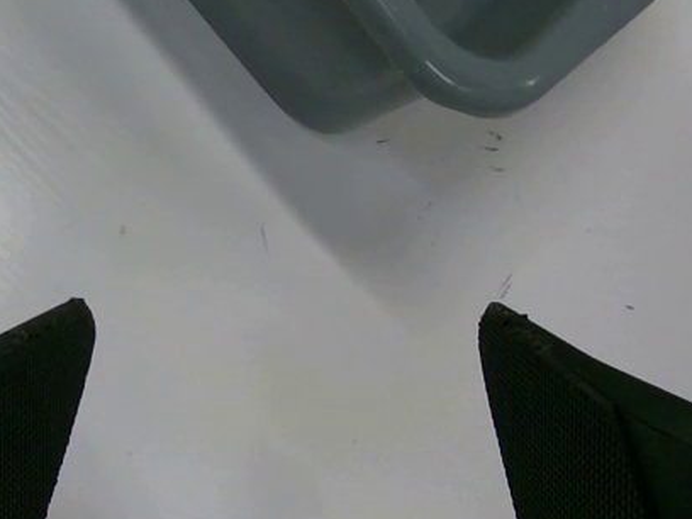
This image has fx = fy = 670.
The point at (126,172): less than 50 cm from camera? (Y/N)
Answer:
Y
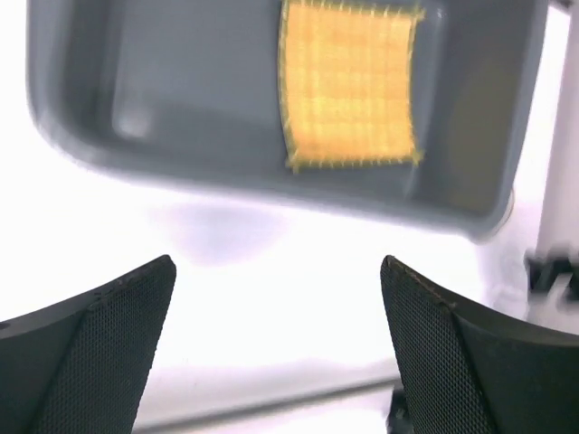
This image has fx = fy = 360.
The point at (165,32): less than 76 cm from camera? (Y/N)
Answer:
Y
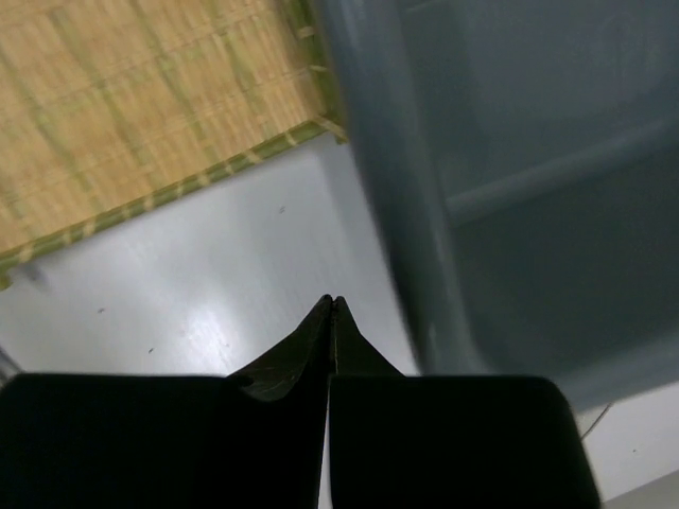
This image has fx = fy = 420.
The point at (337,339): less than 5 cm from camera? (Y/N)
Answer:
N
